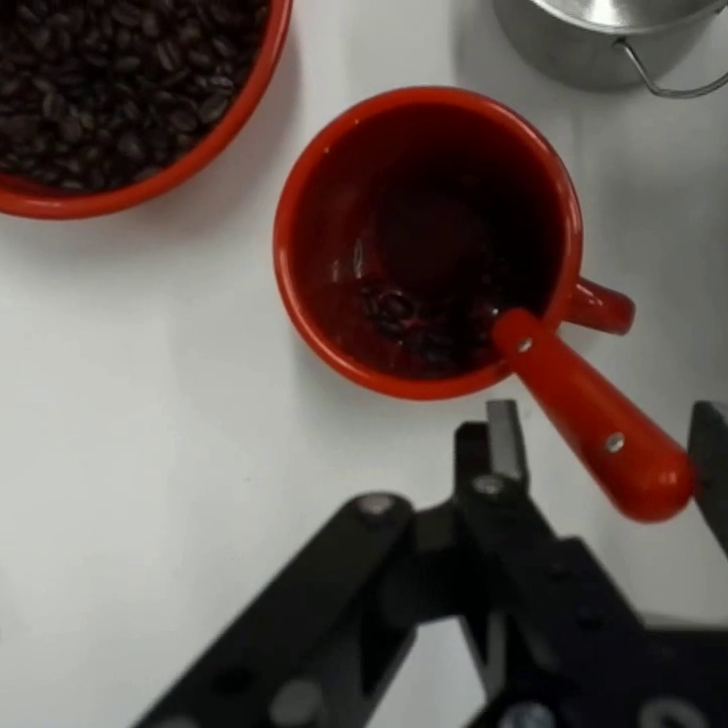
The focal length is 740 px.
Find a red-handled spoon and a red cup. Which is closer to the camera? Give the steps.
Red-handled spoon: at (636, 461), depth: about 14.5 cm
Red cup: at (421, 127), depth: about 23.6 cm
Comparison: 14.5 < 23.6
Answer: red-handled spoon
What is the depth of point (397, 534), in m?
0.113
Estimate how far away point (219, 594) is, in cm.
31.4
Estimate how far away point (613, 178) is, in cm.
29.1
